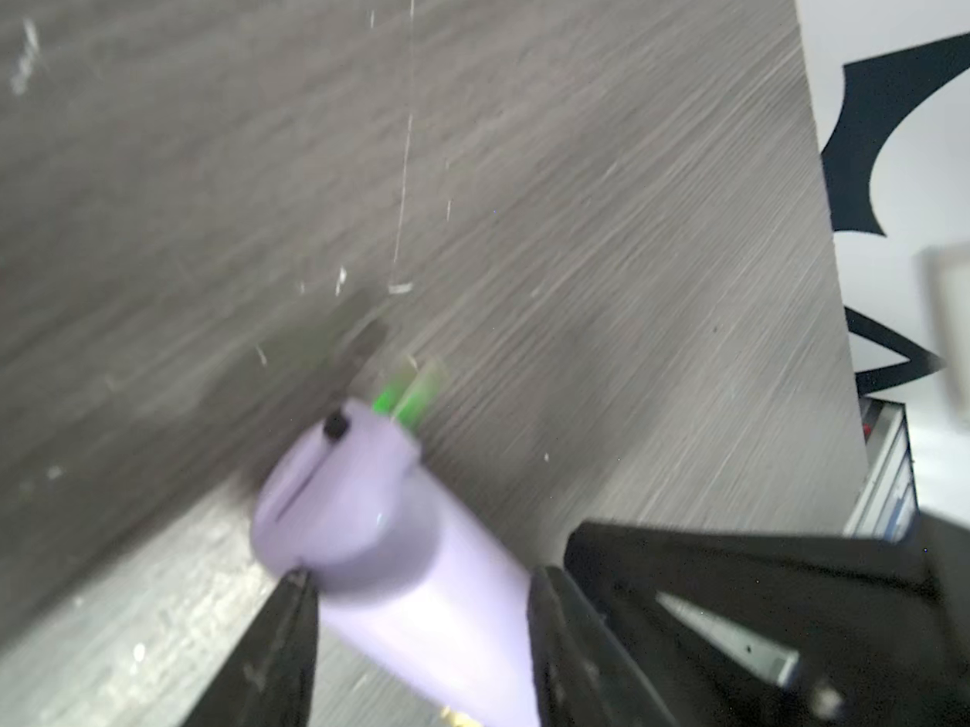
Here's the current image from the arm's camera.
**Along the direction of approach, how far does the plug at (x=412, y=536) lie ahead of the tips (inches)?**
0.4 inches

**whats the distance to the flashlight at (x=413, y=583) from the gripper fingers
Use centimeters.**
0.5 centimeters

